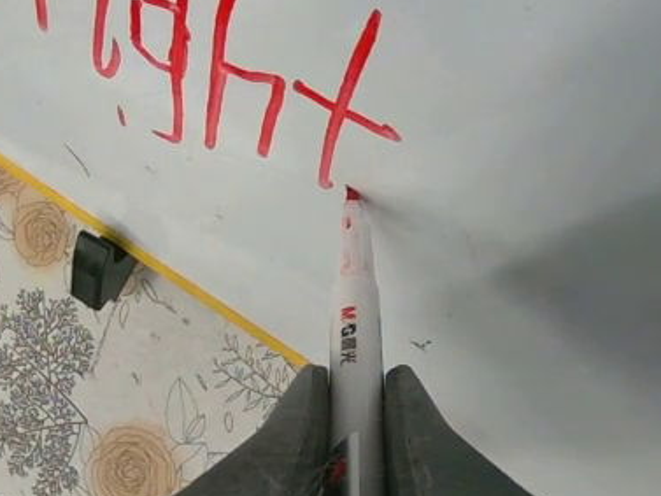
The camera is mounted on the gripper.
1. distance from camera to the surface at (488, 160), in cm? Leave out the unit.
15.6
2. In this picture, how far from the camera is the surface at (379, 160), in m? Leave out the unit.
0.175
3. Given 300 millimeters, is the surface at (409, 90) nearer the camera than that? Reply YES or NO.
YES
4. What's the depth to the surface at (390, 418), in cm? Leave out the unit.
11.4
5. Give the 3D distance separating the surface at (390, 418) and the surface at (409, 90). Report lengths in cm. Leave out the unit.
7.3
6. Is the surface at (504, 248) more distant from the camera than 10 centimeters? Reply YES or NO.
YES
